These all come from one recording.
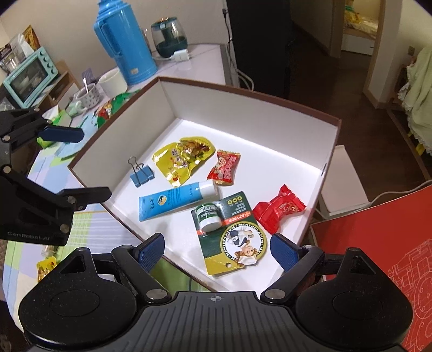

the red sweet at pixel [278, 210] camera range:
272 millimetres
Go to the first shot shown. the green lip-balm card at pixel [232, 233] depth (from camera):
292 millimetres
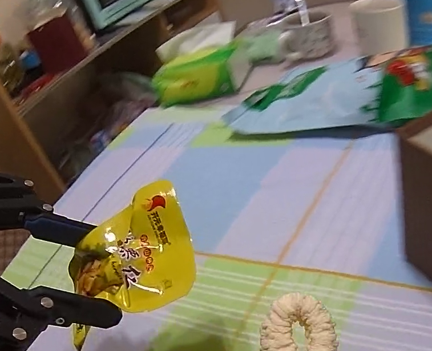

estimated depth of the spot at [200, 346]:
315 millimetres
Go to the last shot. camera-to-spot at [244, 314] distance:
325 millimetres
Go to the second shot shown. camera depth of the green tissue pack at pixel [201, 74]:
655 millimetres
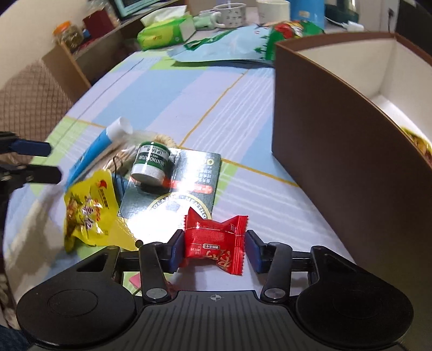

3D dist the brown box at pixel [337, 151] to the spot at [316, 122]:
23 millimetres
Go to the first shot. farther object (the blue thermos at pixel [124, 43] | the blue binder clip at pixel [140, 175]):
the blue thermos
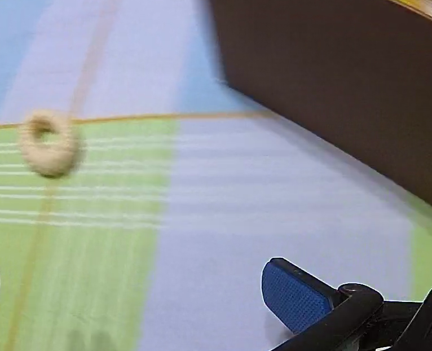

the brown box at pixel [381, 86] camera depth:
177 millimetres
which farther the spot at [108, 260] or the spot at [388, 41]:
the spot at [108, 260]
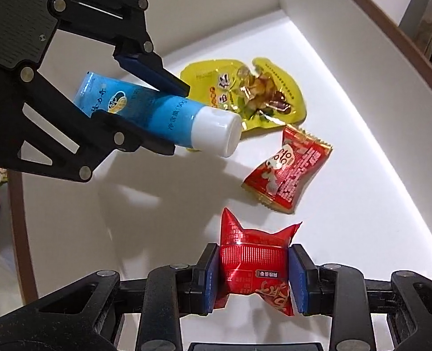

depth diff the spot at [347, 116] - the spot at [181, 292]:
167 millimetres
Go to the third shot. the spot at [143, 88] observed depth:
324 millimetres
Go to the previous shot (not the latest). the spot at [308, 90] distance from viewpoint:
219 millimetres
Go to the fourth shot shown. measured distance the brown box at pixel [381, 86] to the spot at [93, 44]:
224 millimetres
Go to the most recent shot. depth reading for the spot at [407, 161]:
206 millimetres
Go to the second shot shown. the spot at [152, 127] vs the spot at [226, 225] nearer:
the spot at [226, 225]
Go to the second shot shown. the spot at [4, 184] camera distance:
263 millimetres
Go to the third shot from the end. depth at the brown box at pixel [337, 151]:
106 millimetres
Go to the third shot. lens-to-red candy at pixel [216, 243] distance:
147 millimetres
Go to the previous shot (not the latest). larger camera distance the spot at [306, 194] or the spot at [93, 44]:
the spot at [93, 44]
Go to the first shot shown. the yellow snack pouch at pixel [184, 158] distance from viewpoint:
358 millimetres
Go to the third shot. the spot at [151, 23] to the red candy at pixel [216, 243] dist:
583 millimetres
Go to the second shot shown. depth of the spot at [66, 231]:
270 millimetres
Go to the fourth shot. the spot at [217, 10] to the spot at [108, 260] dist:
152 millimetres
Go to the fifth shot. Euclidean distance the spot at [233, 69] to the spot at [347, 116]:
108 millimetres
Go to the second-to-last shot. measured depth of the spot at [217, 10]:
210 millimetres
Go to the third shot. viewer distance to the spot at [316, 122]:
111 millimetres
